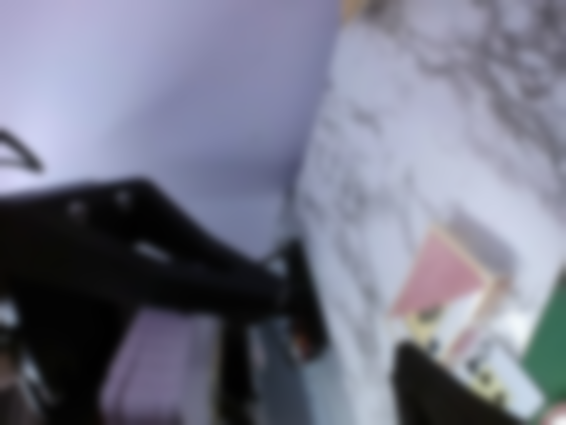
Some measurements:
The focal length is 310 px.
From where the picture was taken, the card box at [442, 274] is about 16.5 cm away.
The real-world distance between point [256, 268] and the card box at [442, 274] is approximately 13.6 cm.
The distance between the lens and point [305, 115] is 50.0 cm.
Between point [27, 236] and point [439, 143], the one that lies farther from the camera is point [439, 143].
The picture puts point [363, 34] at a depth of 30.8 cm.
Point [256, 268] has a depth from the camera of 8.4 cm.
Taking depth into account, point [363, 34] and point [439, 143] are 19.3 cm apart.
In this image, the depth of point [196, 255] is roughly 9.3 cm.
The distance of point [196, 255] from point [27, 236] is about 5.2 cm.
